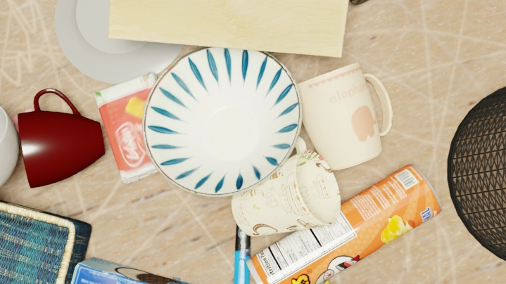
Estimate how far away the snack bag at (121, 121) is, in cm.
75.7
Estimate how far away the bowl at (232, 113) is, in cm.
72.4
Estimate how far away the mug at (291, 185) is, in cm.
70.9
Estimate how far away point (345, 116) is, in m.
0.680
